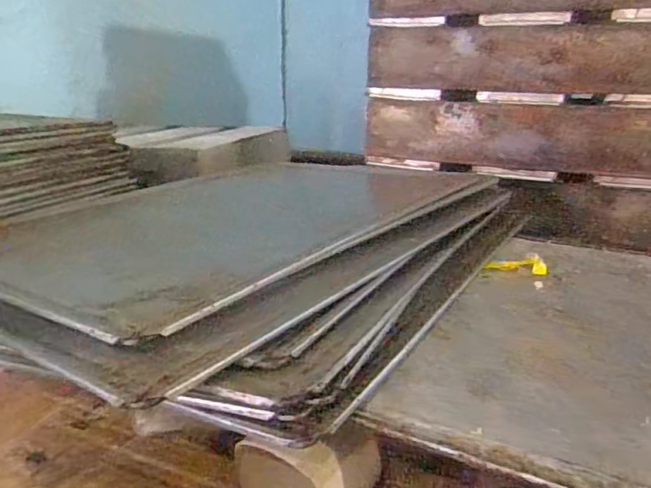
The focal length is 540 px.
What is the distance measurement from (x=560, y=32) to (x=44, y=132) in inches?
23.06

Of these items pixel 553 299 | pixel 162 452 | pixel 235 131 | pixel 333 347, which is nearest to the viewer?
pixel 333 347

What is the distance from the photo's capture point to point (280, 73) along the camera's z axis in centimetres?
175.7

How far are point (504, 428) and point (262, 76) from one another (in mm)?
1655

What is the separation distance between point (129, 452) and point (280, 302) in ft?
0.434

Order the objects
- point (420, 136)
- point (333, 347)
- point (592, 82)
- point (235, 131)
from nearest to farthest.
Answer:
point (333, 347), point (592, 82), point (420, 136), point (235, 131)

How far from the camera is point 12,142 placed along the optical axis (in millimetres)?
548

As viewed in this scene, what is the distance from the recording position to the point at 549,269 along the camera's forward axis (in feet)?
1.436

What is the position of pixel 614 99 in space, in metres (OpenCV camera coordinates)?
(0.333, -0.166, 0.589)

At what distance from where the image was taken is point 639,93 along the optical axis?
1.887 feet

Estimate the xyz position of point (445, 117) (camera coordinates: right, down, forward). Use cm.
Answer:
(15.6, -16.3, 66.7)

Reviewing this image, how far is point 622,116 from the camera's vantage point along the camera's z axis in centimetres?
59.0

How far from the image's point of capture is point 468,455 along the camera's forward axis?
248 mm

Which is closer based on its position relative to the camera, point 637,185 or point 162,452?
point 162,452

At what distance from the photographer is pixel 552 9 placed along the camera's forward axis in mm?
598

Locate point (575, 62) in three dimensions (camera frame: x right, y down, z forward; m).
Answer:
(0.290, -0.210, 0.592)

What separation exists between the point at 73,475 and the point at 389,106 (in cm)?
53.7

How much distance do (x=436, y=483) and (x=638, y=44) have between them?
1.707 feet

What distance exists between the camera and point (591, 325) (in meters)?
0.350

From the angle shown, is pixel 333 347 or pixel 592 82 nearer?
pixel 333 347

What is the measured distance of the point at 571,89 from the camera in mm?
602

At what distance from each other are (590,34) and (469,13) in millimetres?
143

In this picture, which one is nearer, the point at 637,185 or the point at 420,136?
the point at 637,185
